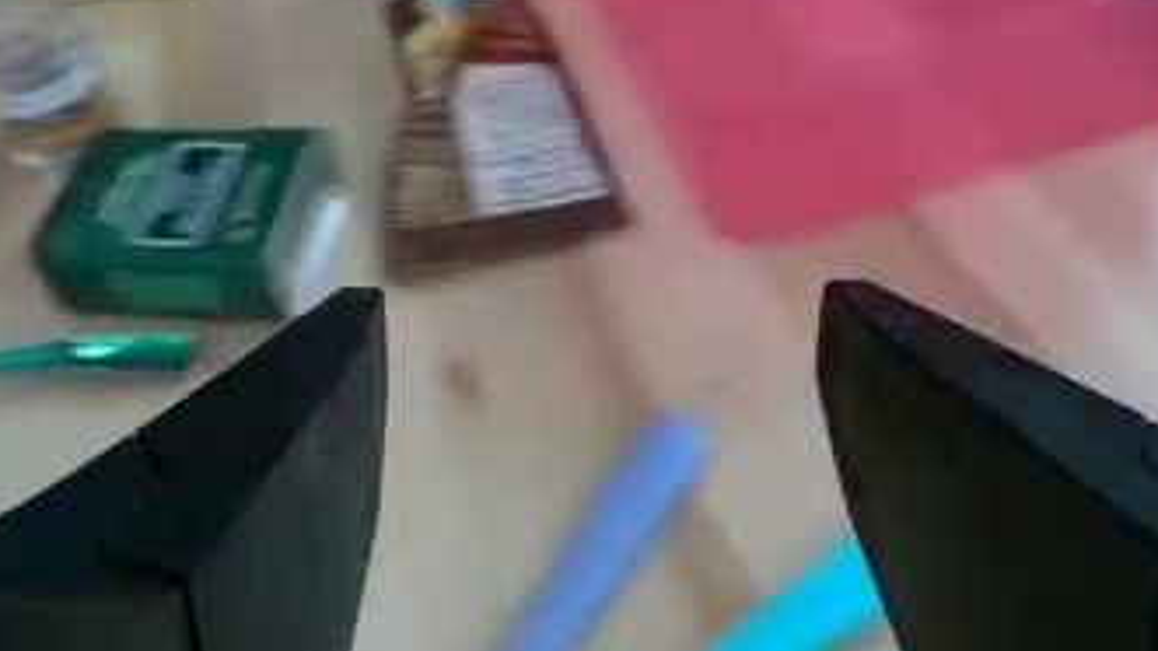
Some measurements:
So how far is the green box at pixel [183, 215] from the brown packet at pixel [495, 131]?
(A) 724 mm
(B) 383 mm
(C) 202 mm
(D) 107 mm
D
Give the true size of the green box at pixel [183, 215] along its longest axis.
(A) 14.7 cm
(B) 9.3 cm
B
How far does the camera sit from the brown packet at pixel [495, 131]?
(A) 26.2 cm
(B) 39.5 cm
B
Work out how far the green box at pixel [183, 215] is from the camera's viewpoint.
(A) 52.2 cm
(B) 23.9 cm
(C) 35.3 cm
C
